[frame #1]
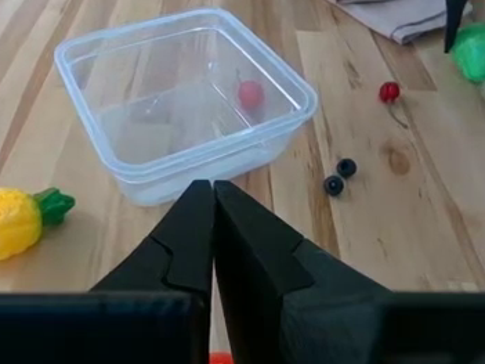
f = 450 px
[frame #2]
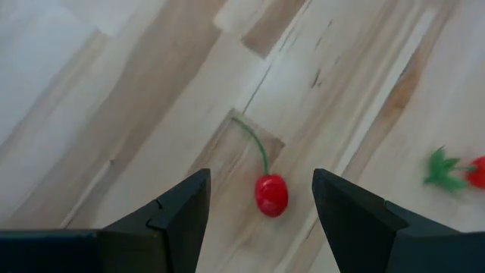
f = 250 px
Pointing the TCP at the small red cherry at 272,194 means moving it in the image down.
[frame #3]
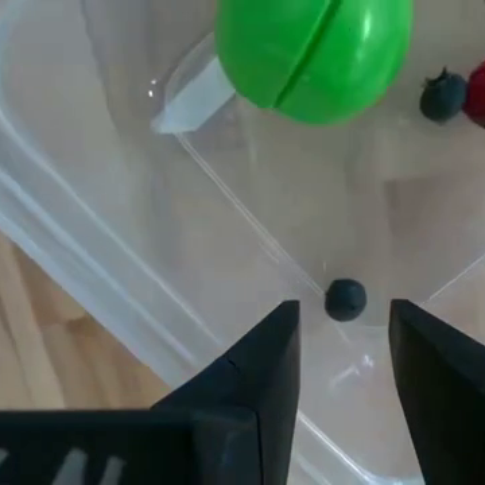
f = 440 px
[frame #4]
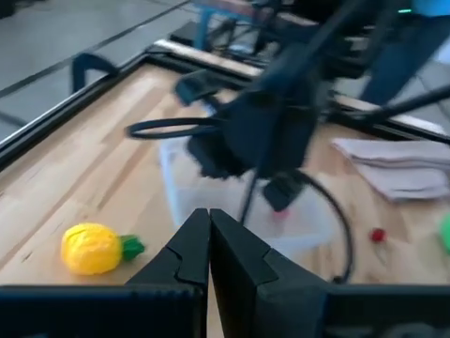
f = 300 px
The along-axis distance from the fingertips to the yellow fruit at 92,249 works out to 14 cm.
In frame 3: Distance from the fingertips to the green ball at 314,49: 7 cm.
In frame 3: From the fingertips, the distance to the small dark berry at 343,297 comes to 5 cm.
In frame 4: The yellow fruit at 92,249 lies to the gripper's left.
